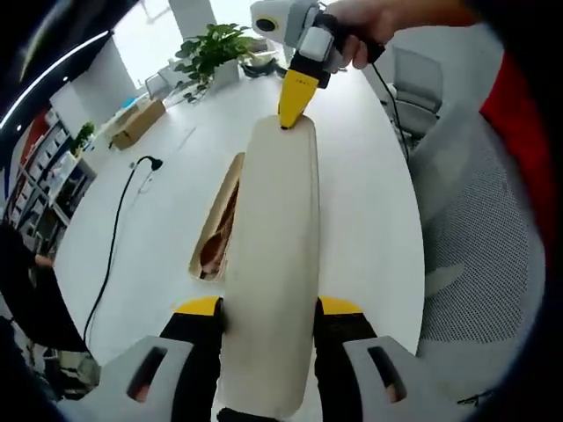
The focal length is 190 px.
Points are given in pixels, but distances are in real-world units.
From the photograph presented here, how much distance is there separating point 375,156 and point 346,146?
6.2 cm

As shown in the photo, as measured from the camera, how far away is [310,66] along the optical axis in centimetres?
11.9

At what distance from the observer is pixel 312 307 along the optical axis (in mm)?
92

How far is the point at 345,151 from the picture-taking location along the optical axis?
32.8 cm

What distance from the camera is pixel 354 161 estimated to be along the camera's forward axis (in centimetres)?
31.0

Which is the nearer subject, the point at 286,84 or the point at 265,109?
the point at 286,84

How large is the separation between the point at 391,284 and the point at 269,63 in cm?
101.9

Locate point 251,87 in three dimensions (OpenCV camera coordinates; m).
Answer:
(-0.104, -0.523, 0.648)

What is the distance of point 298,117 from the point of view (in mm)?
139

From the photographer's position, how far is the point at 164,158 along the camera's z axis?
1.473 feet

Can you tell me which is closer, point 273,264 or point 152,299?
point 273,264

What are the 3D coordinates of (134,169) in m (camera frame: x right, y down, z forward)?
(-0.353, -0.108, 0.357)

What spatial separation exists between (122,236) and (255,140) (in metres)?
0.40

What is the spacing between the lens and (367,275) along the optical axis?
204mm

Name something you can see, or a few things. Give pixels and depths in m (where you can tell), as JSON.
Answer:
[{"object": "mesh chair", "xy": [466, 228]}, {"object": "potted plant", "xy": [215, 43]}, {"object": "long cream case lid", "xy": [272, 263], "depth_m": 0.099}, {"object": "white table", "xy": [361, 228], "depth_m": 0.240}, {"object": "cardboard box", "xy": [139, 123], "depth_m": 0.624}]

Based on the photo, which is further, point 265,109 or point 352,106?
point 265,109

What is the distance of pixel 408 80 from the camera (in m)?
0.89

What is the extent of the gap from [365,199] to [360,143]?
14.4cm
